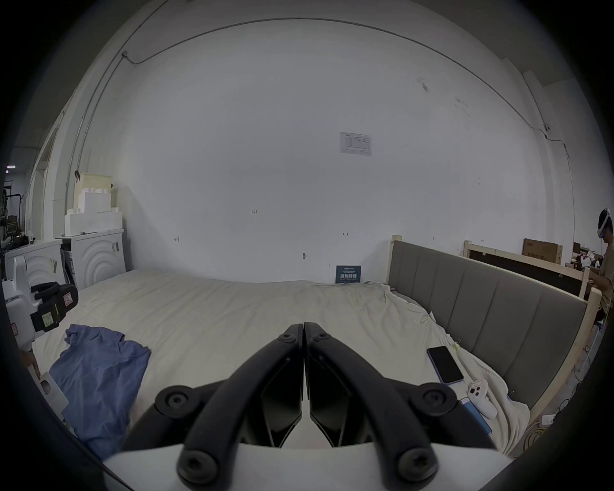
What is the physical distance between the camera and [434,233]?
1206mm

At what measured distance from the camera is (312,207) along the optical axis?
116.2cm

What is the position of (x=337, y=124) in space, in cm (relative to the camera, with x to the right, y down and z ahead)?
(21.0, -84.6, 107.7)

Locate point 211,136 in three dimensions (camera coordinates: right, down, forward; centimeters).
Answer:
(-70.3, -80.0, 105.7)

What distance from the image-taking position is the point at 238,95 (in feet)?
3.309

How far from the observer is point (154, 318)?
1.798ft

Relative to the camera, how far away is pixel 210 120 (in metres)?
1.033

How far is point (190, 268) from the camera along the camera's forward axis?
1193 millimetres

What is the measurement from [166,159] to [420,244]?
6.951ft

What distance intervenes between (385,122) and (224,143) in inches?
47.07

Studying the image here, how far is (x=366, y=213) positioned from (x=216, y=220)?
1.038m

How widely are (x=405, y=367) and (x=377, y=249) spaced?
894 millimetres

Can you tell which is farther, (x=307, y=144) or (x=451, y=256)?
(x=307, y=144)

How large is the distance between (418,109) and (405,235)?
1106 millimetres

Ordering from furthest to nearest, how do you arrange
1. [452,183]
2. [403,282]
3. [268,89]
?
1. [452,183]
2. [268,89]
3. [403,282]

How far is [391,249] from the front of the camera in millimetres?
1145

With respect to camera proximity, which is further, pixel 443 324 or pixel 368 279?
pixel 368 279

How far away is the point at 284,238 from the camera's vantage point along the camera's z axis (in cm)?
118.5

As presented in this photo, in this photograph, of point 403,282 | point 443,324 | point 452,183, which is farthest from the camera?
point 452,183

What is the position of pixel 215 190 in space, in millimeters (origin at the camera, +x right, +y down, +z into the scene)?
(-638, -382, 1122)

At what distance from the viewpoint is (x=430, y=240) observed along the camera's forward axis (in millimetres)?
1214

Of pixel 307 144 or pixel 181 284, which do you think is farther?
pixel 307 144

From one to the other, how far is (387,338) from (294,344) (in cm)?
62.3
